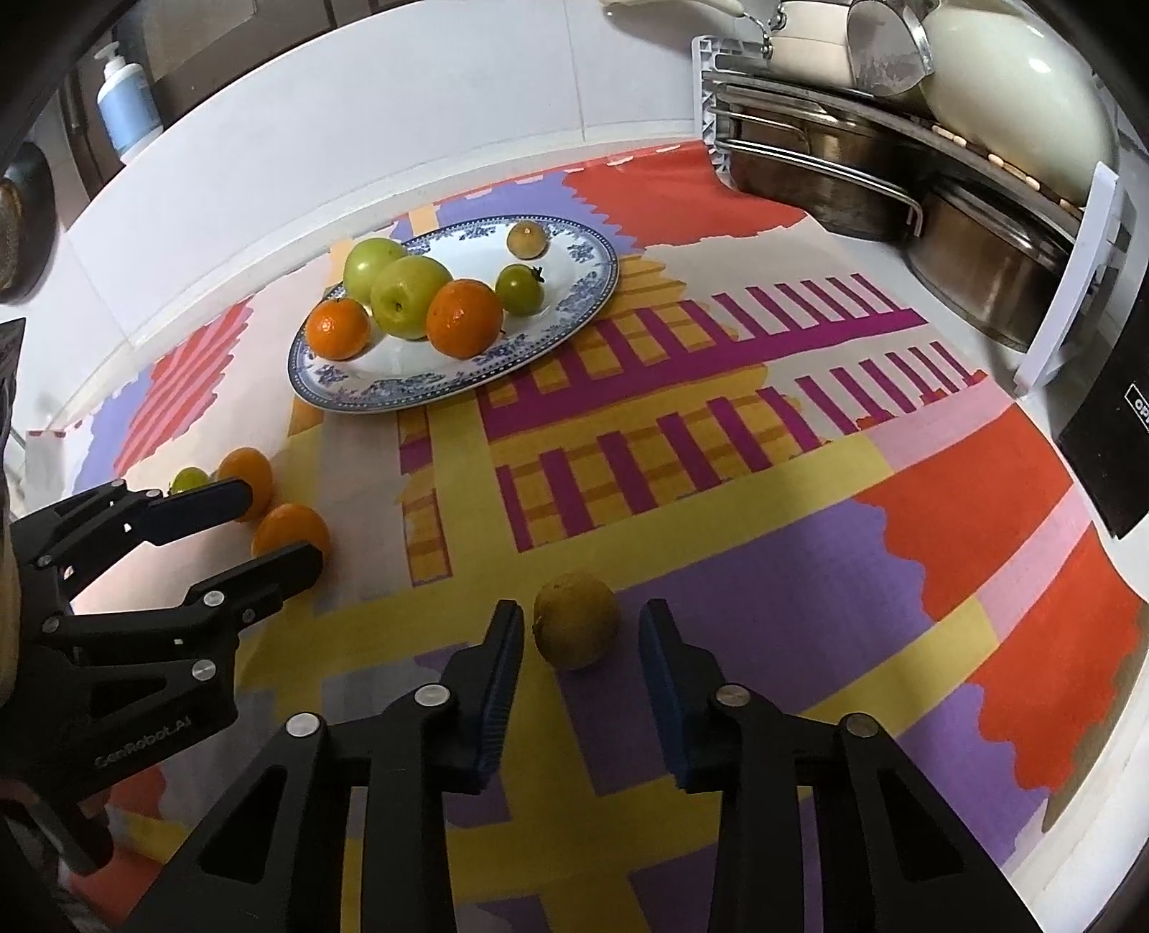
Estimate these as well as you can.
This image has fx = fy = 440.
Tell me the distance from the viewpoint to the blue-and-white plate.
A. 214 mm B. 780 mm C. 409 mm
A
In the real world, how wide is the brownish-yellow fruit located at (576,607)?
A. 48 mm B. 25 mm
B
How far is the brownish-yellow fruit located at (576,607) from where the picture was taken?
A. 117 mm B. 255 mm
A
